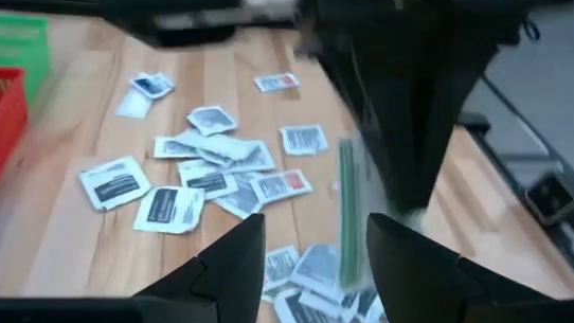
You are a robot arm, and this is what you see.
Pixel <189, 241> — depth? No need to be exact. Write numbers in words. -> Twelve inches
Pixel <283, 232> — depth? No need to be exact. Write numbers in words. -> Thirteen inches
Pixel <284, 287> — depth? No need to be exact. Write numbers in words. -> Eleven inches
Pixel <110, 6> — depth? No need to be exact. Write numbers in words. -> Three inches
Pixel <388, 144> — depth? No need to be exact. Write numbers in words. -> Five inches
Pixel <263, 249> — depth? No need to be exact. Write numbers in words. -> Four inches
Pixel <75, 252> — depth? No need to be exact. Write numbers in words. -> Eleven inches
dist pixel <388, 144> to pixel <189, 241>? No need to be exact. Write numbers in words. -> Nine inches
